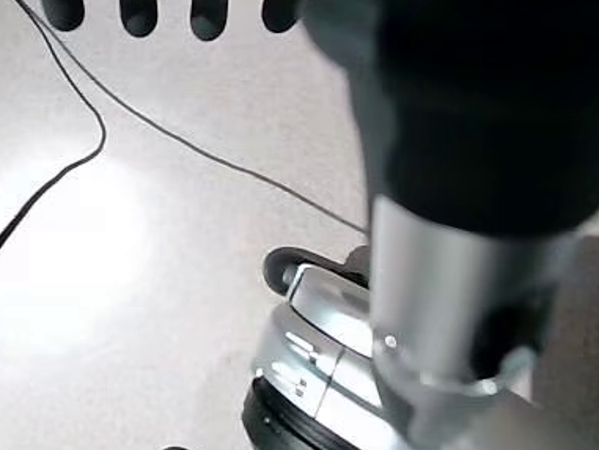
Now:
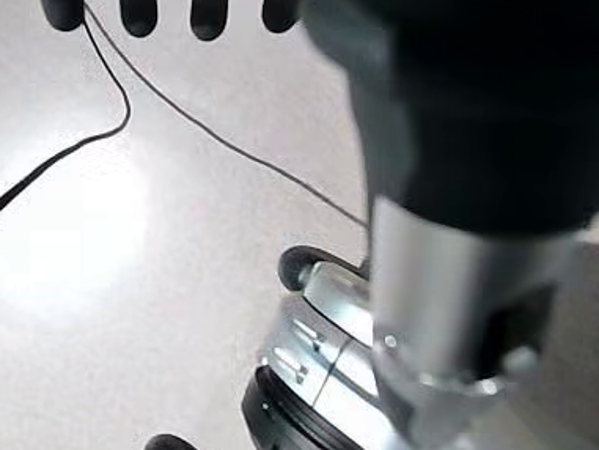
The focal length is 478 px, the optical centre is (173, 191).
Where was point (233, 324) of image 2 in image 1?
[225, 334]
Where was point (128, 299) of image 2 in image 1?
[120, 320]
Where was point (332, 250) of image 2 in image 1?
[313, 249]
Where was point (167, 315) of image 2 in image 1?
[160, 332]
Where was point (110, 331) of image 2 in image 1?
[105, 354]
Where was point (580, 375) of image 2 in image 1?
[561, 347]
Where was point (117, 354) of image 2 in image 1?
[114, 376]
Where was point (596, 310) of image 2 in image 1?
[568, 283]
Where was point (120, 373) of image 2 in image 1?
[119, 395]
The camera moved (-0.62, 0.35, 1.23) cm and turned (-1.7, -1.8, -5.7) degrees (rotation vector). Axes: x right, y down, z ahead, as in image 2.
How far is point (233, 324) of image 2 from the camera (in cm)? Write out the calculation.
In image 1: (225, 334)
Lens distortion: small
Corrected for the turn = (225, 334) rotated by (1.7, 1.8, 5.7) degrees = (226, 324)
Disparity in x = 226 - 233 = -7 px, too small to triangulate
Depth by eye ≈ 56.9 cm
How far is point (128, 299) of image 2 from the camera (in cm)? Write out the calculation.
In image 1: (120, 320)
Lens distortion: small
Corrected for the turn = (120, 320) rotated by (1.7, 1.8, 5.7) degrees = (124, 299)
Disparity in x = 124 - 128 = -4 px, too small to triangulate
Depth by eye ≈ 59.6 cm
